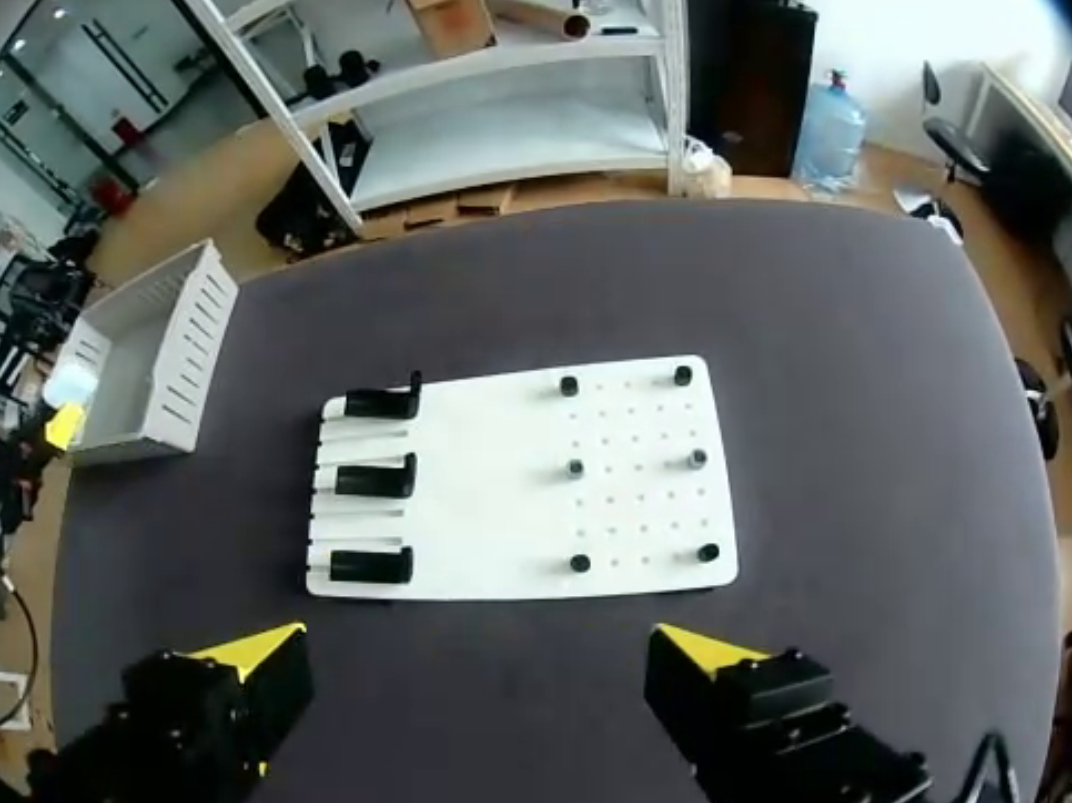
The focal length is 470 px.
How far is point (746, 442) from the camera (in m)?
0.287
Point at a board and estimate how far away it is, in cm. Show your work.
Location: (520, 475)
Opposite edges: (508, 373), (524, 599)
Size in the image = √((524 − 508)² + (599 − 373)²) = 227 px
True size ≈ 15.9 cm
Distance from the camera = focal length × true size / size in the image = 470 × 15.9 / 227 = 32.9 cm
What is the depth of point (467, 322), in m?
0.371
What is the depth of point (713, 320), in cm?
31.9
